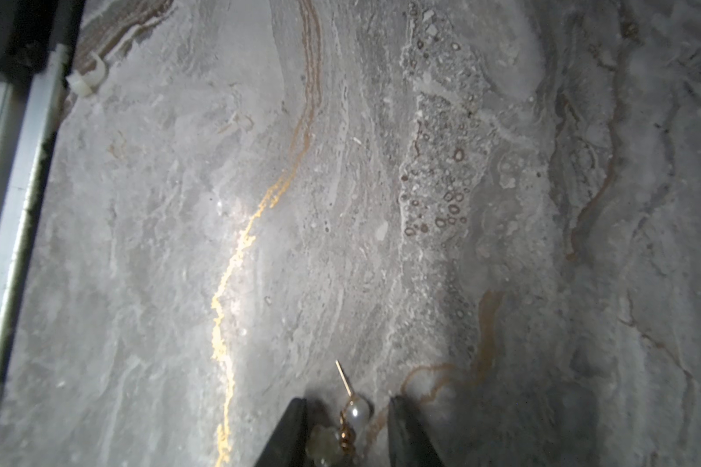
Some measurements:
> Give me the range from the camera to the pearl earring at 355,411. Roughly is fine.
4 in
